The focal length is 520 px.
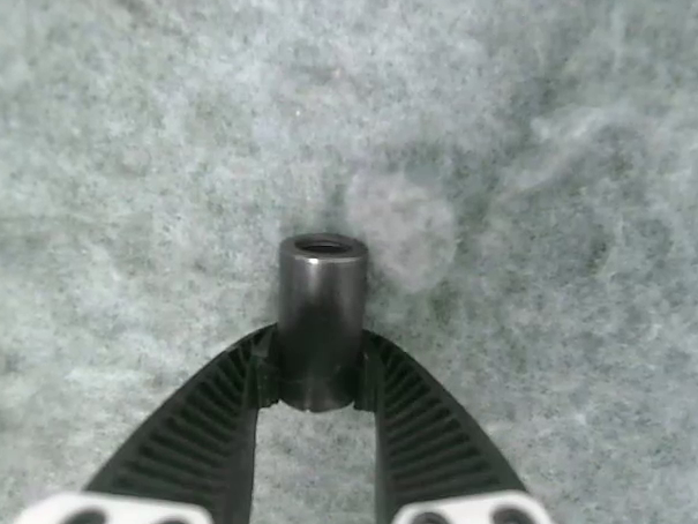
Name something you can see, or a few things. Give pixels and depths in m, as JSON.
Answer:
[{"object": "black sleeve", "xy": [323, 319], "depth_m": 0.110}]

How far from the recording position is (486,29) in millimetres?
120

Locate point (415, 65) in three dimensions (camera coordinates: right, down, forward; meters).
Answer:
(0.016, -0.046, 0.121)

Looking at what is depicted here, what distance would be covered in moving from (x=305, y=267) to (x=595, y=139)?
0.076 m

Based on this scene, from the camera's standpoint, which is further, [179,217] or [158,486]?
[179,217]

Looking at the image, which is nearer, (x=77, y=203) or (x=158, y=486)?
(x=158, y=486)

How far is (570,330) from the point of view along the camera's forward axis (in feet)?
0.427

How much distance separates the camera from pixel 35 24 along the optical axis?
0.391 feet

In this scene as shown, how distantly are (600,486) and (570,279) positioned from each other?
0.184 feet

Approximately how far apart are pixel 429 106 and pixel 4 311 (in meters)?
0.114

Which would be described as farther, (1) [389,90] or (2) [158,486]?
(1) [389,90]

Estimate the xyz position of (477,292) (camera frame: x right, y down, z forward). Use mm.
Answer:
(32, 8, 128)

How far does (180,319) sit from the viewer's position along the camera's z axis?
0.423 feet

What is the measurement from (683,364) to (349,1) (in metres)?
0.121

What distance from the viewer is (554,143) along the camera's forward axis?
124mm

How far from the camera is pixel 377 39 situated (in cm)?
12.0

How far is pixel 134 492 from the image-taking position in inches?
3.10

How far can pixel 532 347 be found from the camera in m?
0.131
